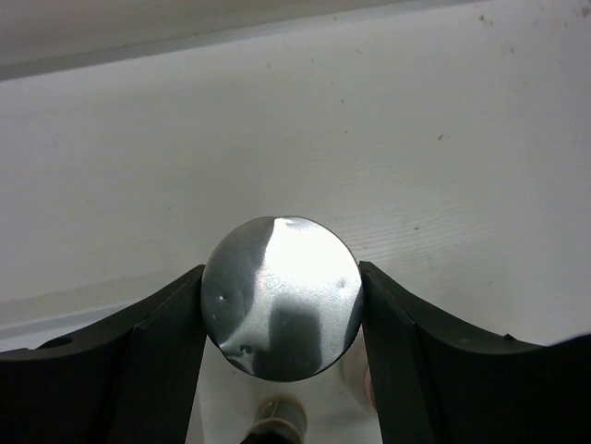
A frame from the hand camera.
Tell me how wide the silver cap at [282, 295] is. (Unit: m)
0.056 m
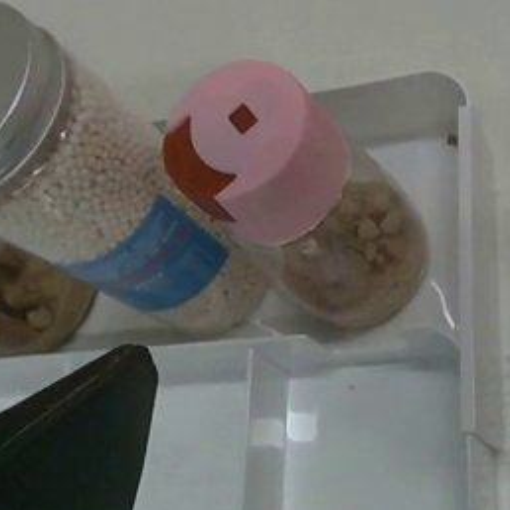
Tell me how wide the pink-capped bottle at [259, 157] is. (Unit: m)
0.044 m
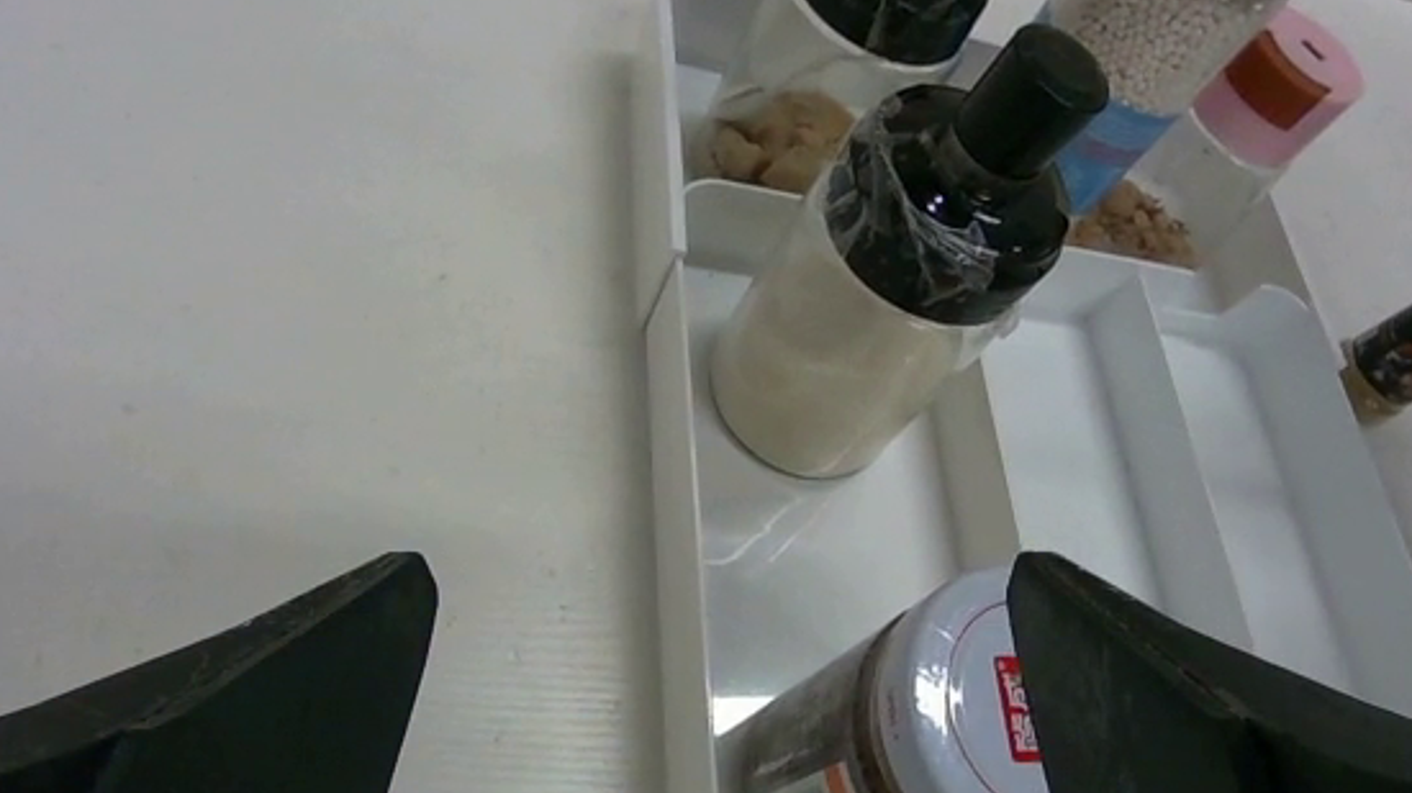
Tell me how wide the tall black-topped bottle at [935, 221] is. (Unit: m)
0.055 m
